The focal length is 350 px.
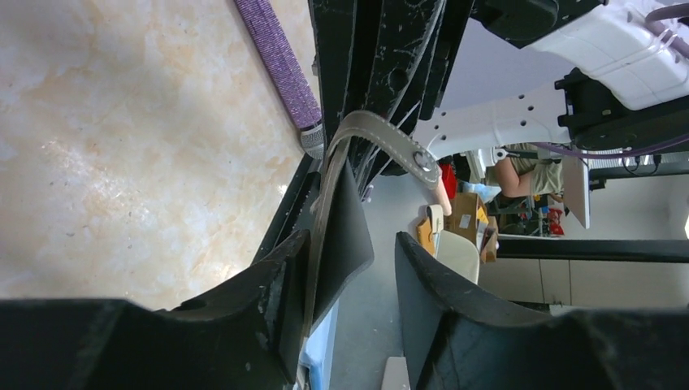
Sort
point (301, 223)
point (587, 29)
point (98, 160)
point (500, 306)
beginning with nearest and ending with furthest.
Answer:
point (500, 306) → point (587, 29) → point (98, 160) → point (301, 223)

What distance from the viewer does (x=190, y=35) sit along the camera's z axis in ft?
1.21

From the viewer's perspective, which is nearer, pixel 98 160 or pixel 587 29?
pixel 587 29

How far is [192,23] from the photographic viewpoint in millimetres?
374

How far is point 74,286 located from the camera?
0.878 feet

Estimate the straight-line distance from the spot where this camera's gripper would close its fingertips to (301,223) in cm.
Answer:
37.1

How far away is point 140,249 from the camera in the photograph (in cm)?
31.4

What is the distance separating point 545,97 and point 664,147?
133 mm

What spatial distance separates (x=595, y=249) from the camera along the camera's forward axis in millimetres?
4028

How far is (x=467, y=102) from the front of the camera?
84.8 centimetres

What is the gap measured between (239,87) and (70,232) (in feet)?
0.78

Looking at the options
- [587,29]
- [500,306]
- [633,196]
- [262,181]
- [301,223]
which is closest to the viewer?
[500,306]

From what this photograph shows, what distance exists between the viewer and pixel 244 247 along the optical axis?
42.0 cm

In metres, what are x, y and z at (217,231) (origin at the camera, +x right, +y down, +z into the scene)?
(-0.146, 0.040, 0.386)

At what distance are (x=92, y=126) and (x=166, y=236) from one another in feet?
0.38

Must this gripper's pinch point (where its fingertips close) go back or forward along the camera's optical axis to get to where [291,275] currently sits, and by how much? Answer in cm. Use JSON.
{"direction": "back", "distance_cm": 4.7}

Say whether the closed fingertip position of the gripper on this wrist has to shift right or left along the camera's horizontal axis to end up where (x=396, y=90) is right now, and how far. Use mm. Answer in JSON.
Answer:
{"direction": "right", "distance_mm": 20}

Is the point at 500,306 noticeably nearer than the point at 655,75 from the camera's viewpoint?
Yes

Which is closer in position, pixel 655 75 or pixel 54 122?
pixel 54 122

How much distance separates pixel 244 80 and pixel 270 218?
0.18 meters

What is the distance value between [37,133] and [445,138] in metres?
0.43

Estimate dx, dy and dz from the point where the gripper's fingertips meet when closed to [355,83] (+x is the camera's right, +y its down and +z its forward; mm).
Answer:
(2, -68, 4)

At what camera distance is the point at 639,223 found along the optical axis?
410.8 centimetres

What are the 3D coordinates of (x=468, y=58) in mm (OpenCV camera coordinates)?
(255, -295, 753)

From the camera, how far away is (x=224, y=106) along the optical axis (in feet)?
1.33

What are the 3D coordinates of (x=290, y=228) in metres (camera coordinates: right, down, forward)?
(-0.084, 0.047, 0.493)

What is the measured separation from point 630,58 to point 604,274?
462.5cm
